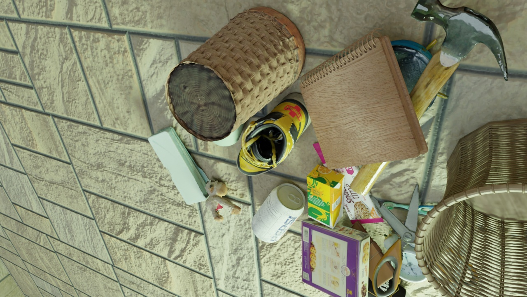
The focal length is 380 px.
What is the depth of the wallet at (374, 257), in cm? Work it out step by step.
Endpoints: (352, 223), (390, 278)
Physical size ≈ 13.6 cm
Size in the image = √((390 - 352)² + (278 - 223)²) = 67 px
Depth = focal length · physical size / size in the image = 380 · 13.6 / 67 = 77.1 cm
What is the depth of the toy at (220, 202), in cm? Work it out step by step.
Endpoints: (210, 180), (231, 214)
Physical size ≈ 9.6 cm
Size in the image = √((231 - 210)² + (214 - 180)²) = 40 px
Depth = focal length · physical size / size in the image = 380 · 9.6 / 40 = 91.2 cm
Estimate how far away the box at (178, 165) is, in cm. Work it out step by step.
Endpoints: (160, 130), (203, 201)
Physical size ≈ 20.0 cm
Size in the image = √((203 - 160)² + (201 - 130)²) = 83 px
Depth = focal length · physical size / size in the image = 380 · 20.0 / 83 = 91.6 cm
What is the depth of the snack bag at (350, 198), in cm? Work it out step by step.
Endpoints: (315, 142), (355, 221)
Physical size ≈ 17.1 cm
Size in the image = √((355 - 315)² + (221 - 142)²) = 89 px
Depth = focal length · physical size / size in the image = 380 · 17.1 / 89 = 73.0 cm
